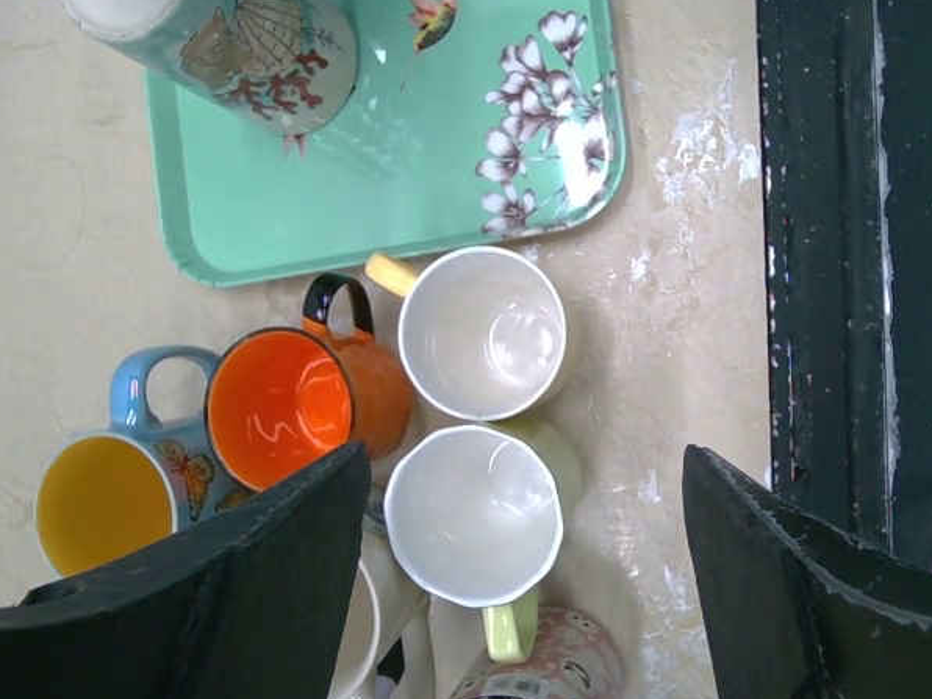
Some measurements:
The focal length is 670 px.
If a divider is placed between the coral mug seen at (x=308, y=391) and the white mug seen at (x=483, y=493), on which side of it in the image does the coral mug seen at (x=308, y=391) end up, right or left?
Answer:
left
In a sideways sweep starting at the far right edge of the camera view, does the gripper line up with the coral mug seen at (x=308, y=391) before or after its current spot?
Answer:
after
